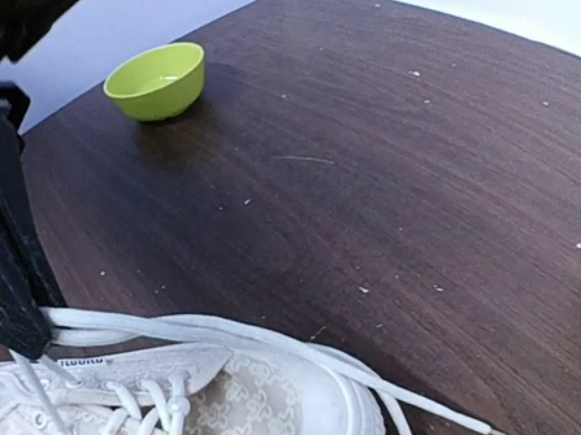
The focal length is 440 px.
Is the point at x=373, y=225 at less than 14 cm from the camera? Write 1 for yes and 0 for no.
0
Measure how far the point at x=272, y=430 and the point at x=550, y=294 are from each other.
19.5 cm
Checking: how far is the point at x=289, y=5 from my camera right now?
62.9 cm
